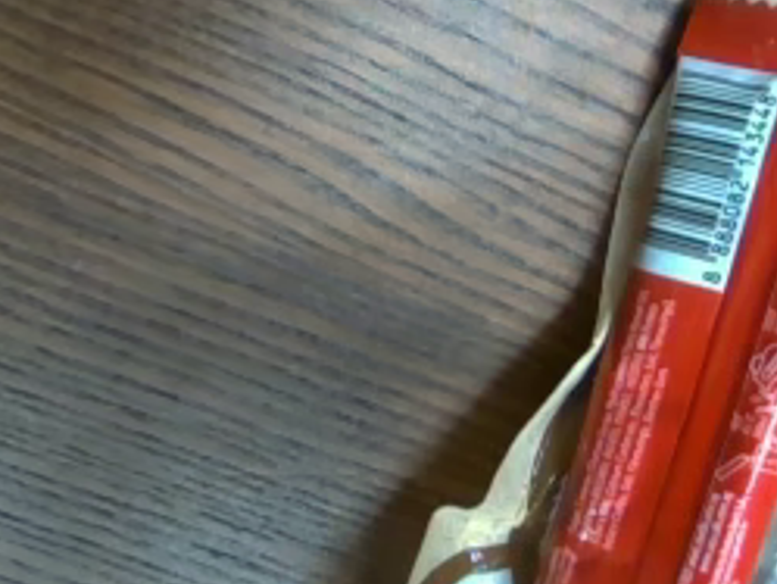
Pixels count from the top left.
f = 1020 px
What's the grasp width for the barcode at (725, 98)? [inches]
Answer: 0.5
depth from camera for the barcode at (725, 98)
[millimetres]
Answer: 149
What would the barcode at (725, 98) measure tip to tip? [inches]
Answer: 1.3
